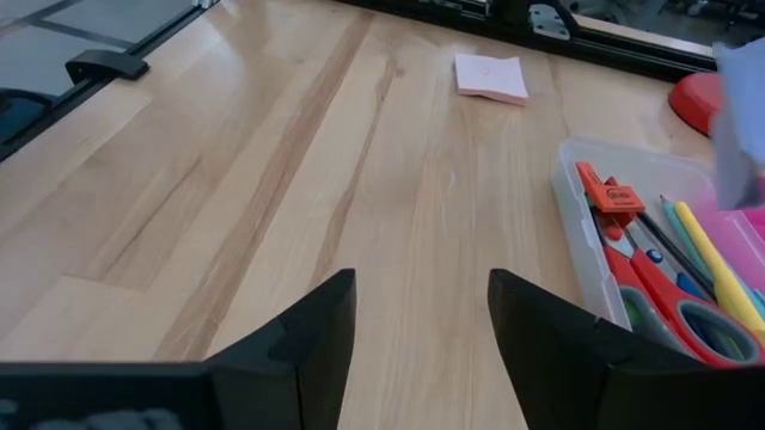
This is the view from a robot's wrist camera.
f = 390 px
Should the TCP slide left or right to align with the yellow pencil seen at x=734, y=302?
right
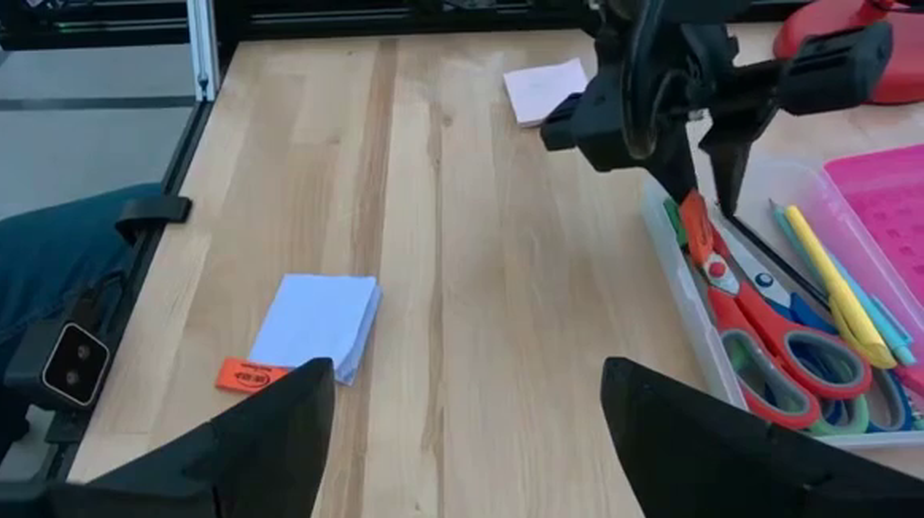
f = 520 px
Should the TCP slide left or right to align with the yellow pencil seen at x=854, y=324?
right
